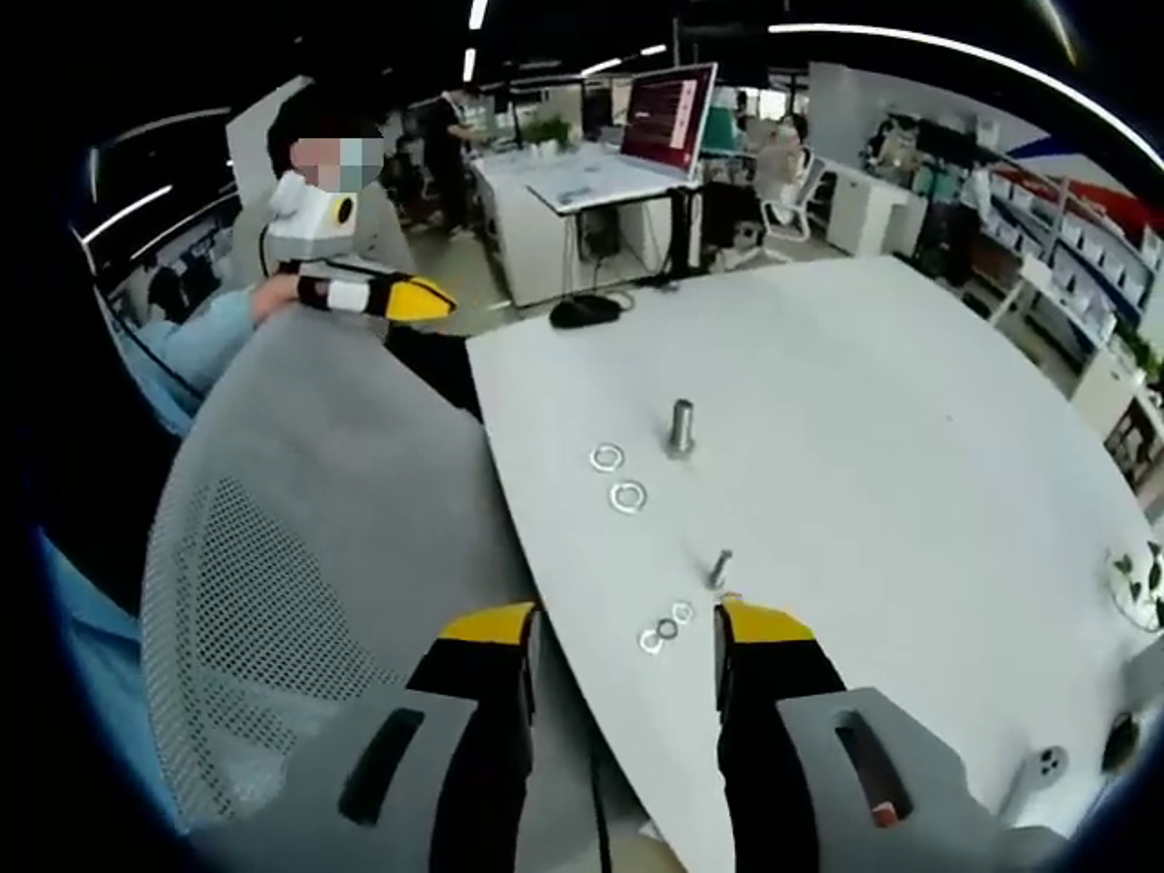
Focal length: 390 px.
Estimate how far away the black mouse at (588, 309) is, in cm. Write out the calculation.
Real size ~ 11.1 cm
Edge pixels: (549, 316), (619, 304)
Apparent size = sqrt((619 - 549)**2 + (316 - 304)**2) = 71 px
Distance from the camera = focal length * real size / apparent size = 390 * 11.1 / 71 = 61.0 cm
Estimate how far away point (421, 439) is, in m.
0.332
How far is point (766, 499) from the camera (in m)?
0.356
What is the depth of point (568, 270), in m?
2.259
